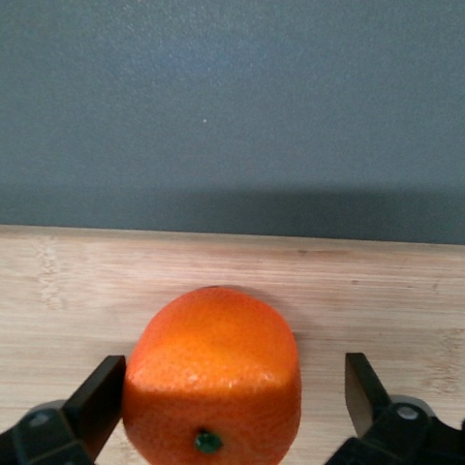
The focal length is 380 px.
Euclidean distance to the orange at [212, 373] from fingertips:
4.6cm
